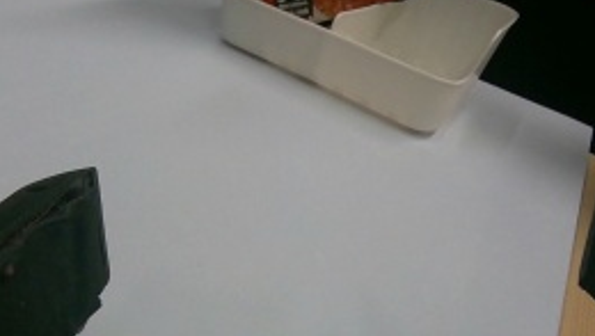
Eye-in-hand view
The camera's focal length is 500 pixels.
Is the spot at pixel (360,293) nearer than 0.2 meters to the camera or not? Nope
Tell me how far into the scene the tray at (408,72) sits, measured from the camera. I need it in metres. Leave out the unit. 0.365
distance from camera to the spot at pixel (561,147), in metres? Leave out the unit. 0.452
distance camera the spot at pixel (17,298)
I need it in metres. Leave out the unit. 0.064
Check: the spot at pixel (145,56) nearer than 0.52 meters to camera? Yep
